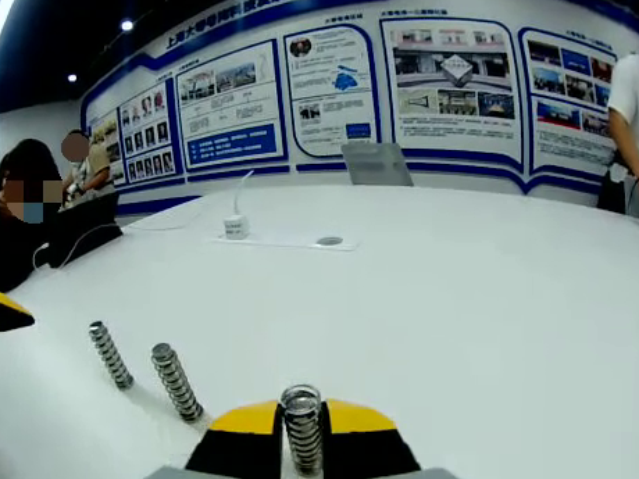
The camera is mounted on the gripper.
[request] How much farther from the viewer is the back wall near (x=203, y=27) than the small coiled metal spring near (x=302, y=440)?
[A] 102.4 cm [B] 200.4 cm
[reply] B
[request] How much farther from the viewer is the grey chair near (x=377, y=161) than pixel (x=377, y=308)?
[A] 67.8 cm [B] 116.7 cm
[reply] B
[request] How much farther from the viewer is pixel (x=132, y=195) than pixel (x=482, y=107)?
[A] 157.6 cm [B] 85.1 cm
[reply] A
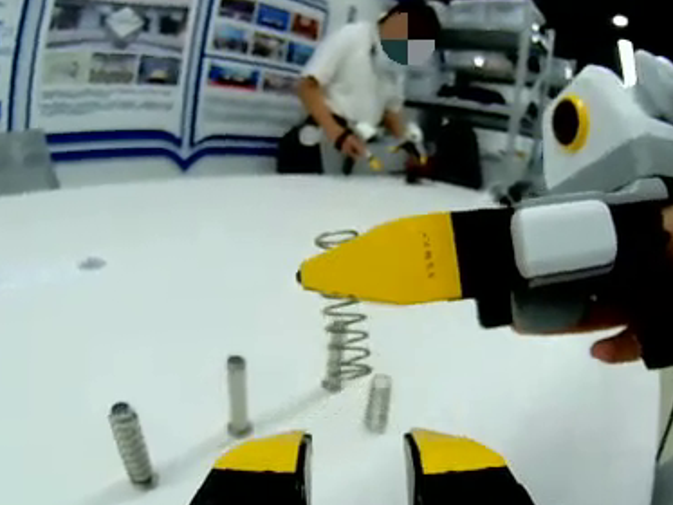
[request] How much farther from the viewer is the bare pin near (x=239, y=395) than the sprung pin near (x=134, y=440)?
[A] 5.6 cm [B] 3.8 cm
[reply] A
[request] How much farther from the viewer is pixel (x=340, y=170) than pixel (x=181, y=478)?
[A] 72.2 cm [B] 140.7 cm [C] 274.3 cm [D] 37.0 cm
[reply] B
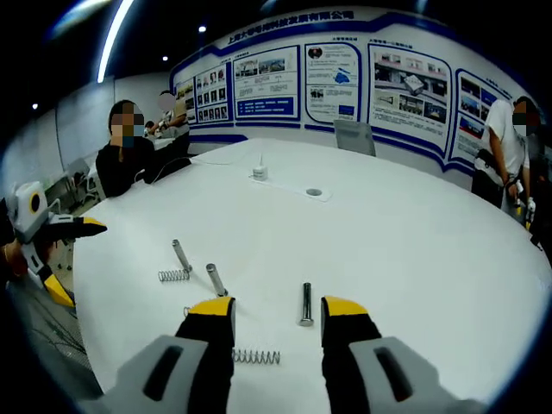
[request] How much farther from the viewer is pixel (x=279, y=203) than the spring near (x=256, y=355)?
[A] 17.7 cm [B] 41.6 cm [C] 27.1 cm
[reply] C
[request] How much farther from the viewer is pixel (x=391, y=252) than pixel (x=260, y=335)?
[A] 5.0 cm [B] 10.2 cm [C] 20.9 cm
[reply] B
